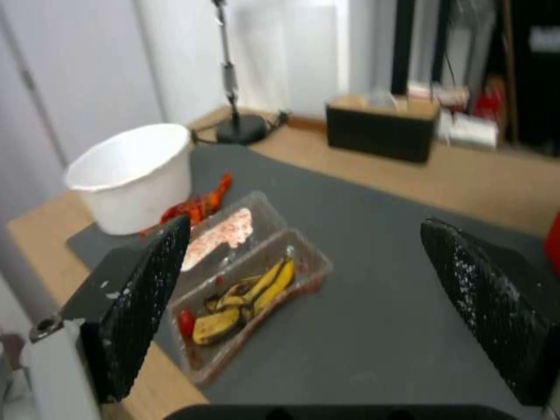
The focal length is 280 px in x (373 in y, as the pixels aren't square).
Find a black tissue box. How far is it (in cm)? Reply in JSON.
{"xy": [378, 125], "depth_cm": 59.6}
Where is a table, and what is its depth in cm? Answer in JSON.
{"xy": [34, 233], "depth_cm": 58.4}
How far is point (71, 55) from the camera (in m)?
1.008
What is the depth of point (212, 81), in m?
1.045
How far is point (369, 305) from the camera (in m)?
0.363
